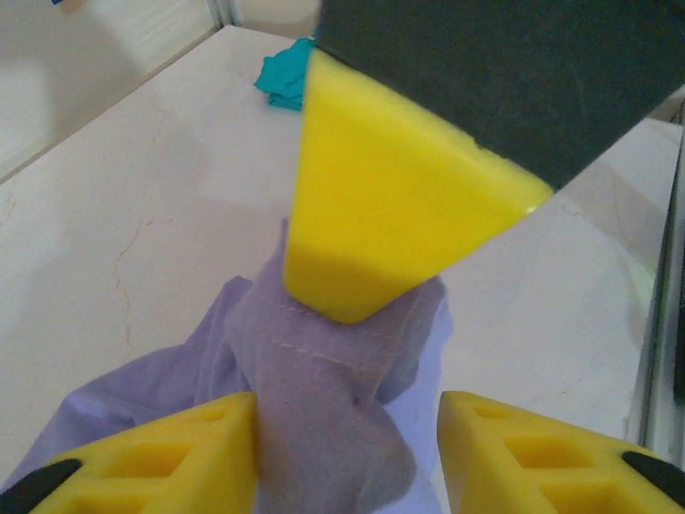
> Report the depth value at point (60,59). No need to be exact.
About 0.55m
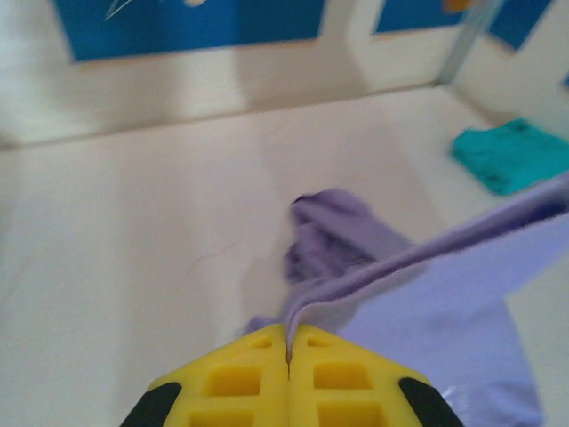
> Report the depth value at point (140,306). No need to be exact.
About 0.42m
